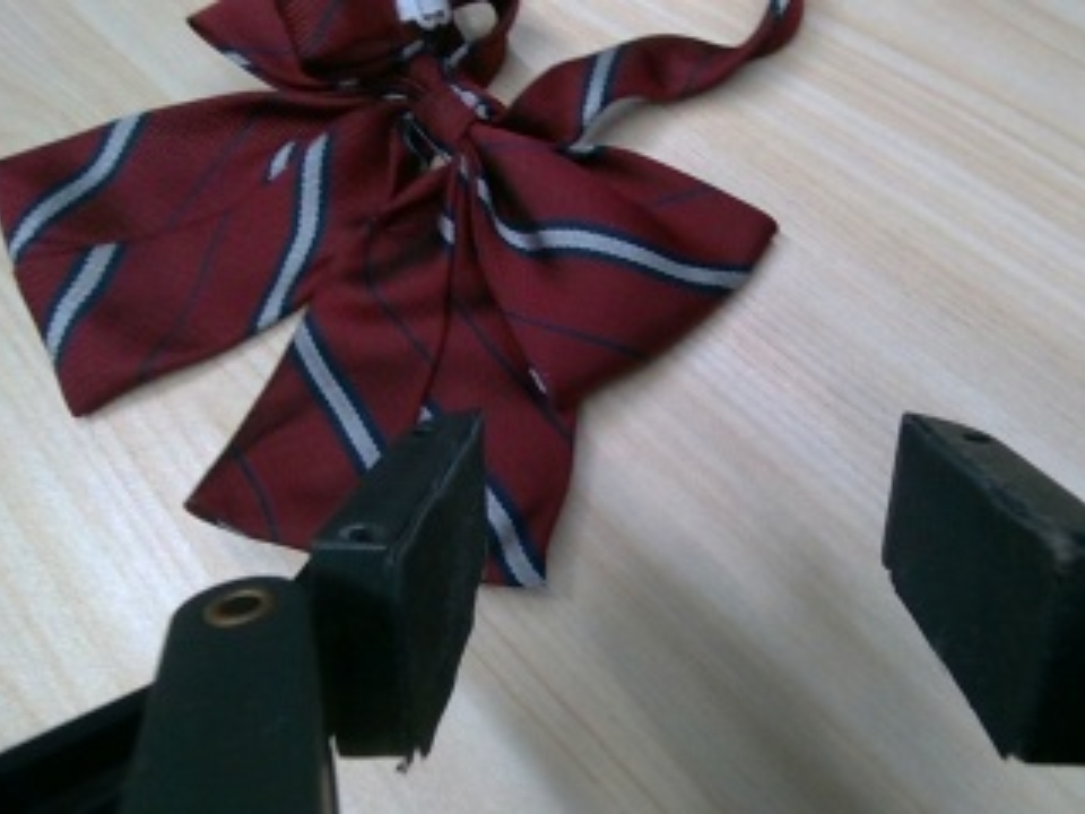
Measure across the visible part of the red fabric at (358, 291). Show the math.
True span: about 14.1 cm
Edge pixels: (25, 291), (727, 291)
Span in the image = 727 - 25 = 702 px
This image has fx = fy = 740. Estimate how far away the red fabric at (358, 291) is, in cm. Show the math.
Distance = focal length * true span / span in the image = 740 * 14.1 / 702 = 14.9 cm
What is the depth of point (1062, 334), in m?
0.138
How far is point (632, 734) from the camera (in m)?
0.118
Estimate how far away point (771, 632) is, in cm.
12.2
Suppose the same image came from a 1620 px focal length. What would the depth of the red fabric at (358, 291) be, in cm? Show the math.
Distance = focal length * true span / span in the image = 1620 * 14.1 / 702 = 32.5 cm
